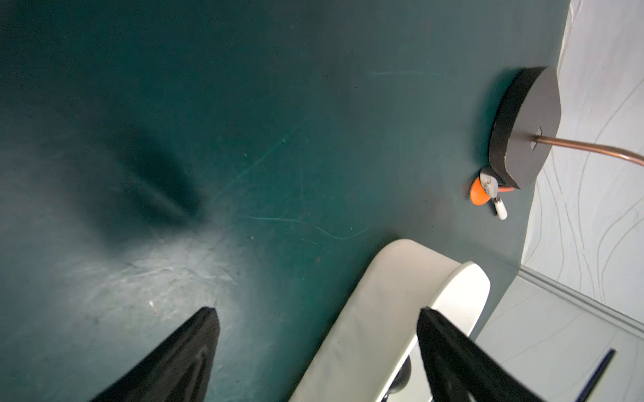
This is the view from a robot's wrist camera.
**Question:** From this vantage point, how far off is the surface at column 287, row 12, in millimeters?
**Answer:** 102 millimeters.

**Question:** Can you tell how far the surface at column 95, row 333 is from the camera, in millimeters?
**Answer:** 101 millimeters.

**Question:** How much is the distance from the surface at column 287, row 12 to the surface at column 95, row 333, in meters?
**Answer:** 0.161 meters.

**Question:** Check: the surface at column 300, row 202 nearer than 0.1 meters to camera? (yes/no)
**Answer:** No.

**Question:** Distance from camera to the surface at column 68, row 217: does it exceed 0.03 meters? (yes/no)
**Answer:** Yes.

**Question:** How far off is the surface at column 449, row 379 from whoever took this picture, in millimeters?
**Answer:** 82 millimeters.

